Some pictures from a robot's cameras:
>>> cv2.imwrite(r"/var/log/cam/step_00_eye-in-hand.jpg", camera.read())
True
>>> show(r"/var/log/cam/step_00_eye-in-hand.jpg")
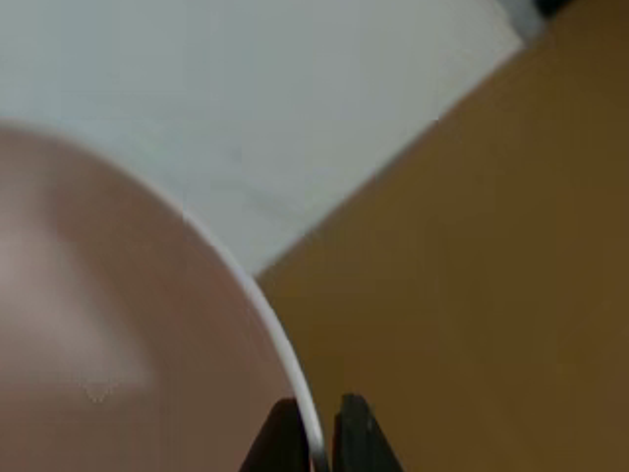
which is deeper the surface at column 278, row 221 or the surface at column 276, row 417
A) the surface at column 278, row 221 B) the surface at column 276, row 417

A) the surface at column 278, row 221

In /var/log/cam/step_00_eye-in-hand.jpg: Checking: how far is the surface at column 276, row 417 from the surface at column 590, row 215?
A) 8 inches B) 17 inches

B) 17 inches

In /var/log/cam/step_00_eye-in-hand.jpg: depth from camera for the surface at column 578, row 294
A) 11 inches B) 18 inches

B) 18 inches

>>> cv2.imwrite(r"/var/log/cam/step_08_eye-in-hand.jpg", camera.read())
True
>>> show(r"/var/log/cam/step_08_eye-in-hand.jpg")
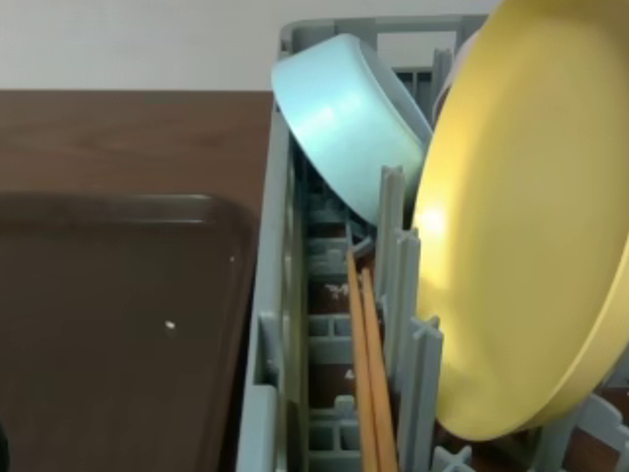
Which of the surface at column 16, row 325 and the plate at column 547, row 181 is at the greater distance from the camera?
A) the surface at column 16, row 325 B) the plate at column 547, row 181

A) the surface at column 16, row 325

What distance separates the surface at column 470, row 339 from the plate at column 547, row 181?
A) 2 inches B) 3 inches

B) 3 inches

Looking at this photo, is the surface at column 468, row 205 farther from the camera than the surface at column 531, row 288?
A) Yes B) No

A) Yes

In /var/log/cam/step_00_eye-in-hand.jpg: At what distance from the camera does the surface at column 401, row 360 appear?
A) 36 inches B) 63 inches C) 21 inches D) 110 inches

C) 21 inches

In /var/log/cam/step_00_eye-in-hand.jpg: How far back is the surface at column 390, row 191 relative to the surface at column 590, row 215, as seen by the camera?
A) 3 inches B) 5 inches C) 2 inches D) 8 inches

A) 3 inches

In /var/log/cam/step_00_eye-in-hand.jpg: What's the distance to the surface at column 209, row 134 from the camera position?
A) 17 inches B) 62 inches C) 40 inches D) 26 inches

A) 17 inches

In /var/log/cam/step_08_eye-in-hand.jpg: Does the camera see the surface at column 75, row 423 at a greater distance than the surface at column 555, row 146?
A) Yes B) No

A) Yes

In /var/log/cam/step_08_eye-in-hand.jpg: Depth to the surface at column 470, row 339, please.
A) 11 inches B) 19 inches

A) 11 inches

